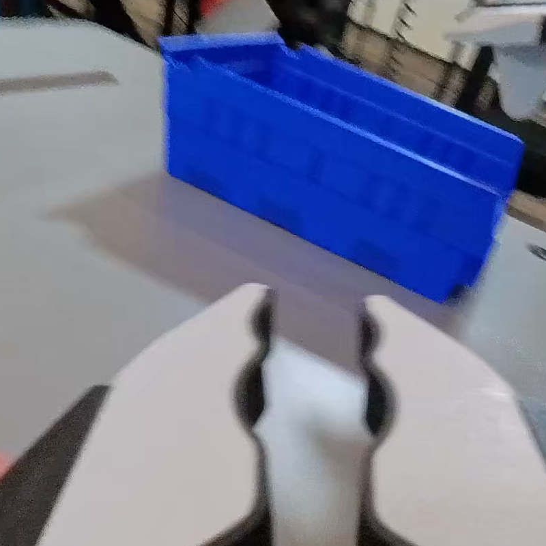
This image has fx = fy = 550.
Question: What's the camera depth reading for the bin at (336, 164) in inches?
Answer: Around 16.7 inches

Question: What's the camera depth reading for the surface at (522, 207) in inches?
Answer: Around 122.9 inches

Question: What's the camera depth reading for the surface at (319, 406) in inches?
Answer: Around 11.9 inches

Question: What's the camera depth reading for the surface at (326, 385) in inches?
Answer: Around 12.5 inches

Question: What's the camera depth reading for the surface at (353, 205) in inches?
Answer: Around 17.0 inches

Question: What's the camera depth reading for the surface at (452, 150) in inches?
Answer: Around 22.6 inches

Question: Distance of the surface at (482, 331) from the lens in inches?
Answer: Around 16.4 inches

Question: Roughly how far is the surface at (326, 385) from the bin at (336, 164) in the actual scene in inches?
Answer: Around 7.1 inches

